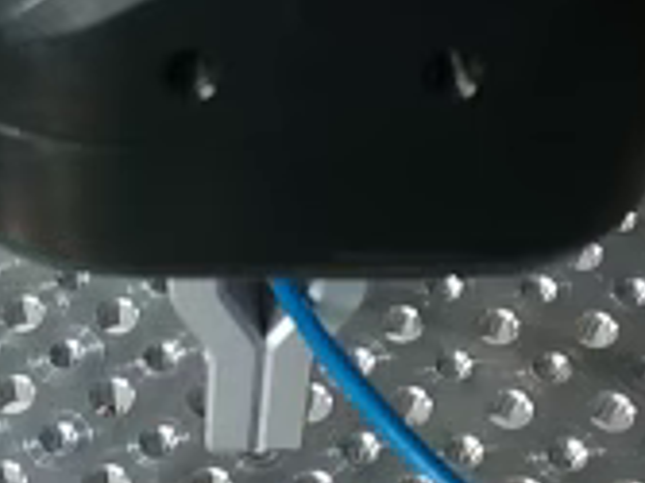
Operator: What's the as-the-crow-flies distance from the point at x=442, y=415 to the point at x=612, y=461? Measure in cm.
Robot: Approx. 3.4 centimeters
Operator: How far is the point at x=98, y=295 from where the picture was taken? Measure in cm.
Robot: Approx. 24.7 centimeters
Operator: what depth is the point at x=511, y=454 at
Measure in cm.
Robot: Approx. 23.5 centimeters
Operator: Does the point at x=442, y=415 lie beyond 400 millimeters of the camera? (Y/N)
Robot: N
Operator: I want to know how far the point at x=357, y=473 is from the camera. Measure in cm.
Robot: Approx. 22.8 centimeters
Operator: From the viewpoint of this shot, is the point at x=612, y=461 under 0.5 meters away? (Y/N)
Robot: Y
